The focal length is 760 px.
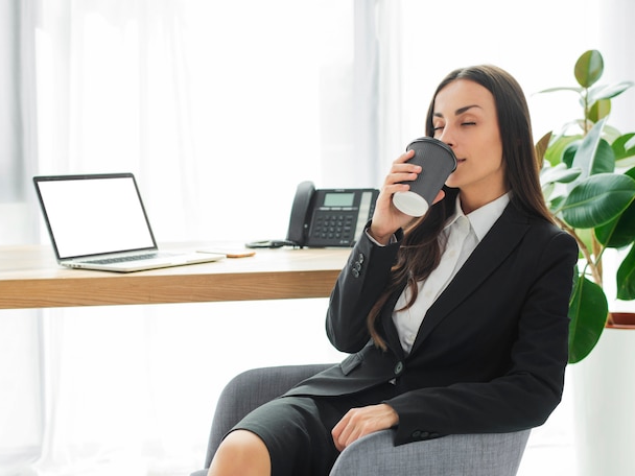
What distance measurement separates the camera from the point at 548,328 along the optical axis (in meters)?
1.32

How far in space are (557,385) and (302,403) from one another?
1.58 feet

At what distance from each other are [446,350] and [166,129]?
1768 mm

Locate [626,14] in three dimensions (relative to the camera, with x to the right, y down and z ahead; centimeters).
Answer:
(123, -89, 301)

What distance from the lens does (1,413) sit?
2807mm

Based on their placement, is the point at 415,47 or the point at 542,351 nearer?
the point at 542,351

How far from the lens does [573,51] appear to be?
3.04 metres

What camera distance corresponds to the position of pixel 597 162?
1.97m

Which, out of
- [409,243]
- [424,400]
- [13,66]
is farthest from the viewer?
[13,66]

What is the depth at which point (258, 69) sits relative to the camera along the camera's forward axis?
9.48ft

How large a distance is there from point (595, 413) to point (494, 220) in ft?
3.16

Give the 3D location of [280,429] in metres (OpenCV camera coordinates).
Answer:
(-0.07, 0.35, 1.38)

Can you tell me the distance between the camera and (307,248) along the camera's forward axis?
211 cm

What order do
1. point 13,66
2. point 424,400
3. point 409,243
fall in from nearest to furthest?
1. point 424,400
2. point 409,243
3. point 13,66

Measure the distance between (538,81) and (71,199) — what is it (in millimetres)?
1963

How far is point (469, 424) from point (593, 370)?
1086mm

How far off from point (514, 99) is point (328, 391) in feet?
2.22

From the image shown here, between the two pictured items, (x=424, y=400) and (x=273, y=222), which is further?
(x=273, y=222)

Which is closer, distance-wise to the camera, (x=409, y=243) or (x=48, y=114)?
(x=409, y=243)

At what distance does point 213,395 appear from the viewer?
9.75ft

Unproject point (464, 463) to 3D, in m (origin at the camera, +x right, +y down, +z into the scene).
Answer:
(0.23, 0.36, 1.20)

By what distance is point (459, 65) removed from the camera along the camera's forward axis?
298cm

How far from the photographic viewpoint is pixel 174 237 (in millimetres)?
2879
